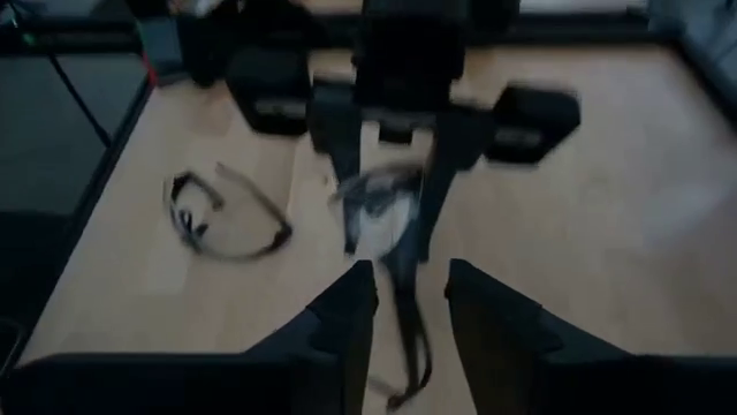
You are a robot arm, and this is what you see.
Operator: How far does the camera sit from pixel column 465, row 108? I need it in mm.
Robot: 201
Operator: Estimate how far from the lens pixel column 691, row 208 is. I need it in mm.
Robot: 378
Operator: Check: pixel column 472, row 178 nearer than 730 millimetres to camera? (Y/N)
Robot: Y.
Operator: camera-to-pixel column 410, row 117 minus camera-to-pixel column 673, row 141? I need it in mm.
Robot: -220
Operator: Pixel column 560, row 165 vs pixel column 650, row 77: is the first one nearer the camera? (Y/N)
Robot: Y.
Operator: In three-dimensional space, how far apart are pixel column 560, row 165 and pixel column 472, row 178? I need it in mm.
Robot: 102
